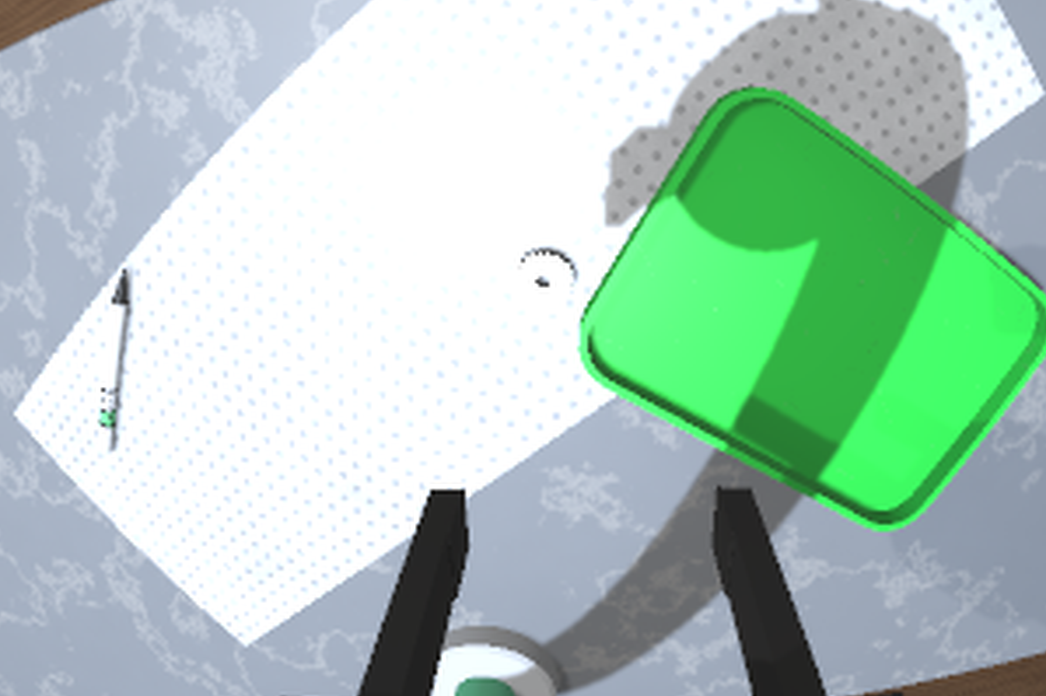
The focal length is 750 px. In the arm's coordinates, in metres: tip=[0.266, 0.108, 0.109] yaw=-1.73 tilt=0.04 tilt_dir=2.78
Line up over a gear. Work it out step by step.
Gear: pixel (550, 271)
Spot straight below the gripper: (592, 266)
Offset right in the image ≈ -0.019 m
Offset up in the image ≈ 0.001 m
Image right, in the arm's axes = (cos(yaw), sin(yaw)) = (cos(-1.73), sin(-1.73)) = (-0.159, -0.987)
Image up, in the arm's axes = (-sin(yaw), cos(yaw)) = (0.987, -0.159)
Move = offset right × image right + offset up × image up = -0.019 × (-0.159, -0.987) + 0.001 × (0.987, -0.159) = (0.004, 0.019) m
Goal = tip + move = (0.266, 0.108) + (0.004, 0.019) = (0.270, 0.127) m
Length of the move = √(0.004² + 0.019²) = 0.019 m
Lined up before the move (within 0.02 m)? 0.019 < 0.02, so yes
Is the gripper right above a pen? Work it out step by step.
Pen: pixel (113, 368)
Spot straight below the gripper: (592, 266)
Offset right in the image ≈ -0.270 m
Offset up in the image ≈ -0.045 m
Image right, in the arm's axes = (cos(yaw), sin(yaw)) = (cos(-1.73), sin(-1.73)) = (-0.159, -0.987)
Image up, in the arm's axes = (-sin(yaw), cos(yaw)) = (0.987, -0.159)
Move = offset right × image right + offset up × image up = -0.270 × (-0.159, -0.987) + (-0.045) × (0.987, -0.159) = (-0.001, 0.274) m
Goal = tip + move = (0.266, 0.108) + (-0.001, 0.274) = (0.265, 0.382) m
Length of the move = √((-0.001)² + 0.274²) = 0.274 m
Lined up (within 0.02 m)? 0.274 ≥ 0.02, so no
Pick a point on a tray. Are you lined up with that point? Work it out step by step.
Tray: pixel (813, 313)
Spot straight below the gripper: (592, 266)
Offset right in the image ≈ 0.108 m
Offset up in the image ≈ -0.022 m
Image right, in the arm's axes = (cos(yaw), sin(yaw)) = (cos(-1.73), sin(-1.73)) = (-0.159, -0.987)
Image up, in the arm's axes = (-sin(yaw), cos(yaw)) = (0.987, -0.159)
Move = offset right × image right + offset up × image up = 0.108 × (-0.159, -0.987) + (-0.022) × (0.987, -0.159) = (-0.039, -0.103) m
Goal = tip + move = (0.266, 0.108) + (-0.039, -0.103) = (0.227, 0.005) m
Length of the move = √((-0.039)² + (-0.103)²) = 0.110 m
Lined up (within 0.02 m)? 0.110 ≥ 0.02, so no
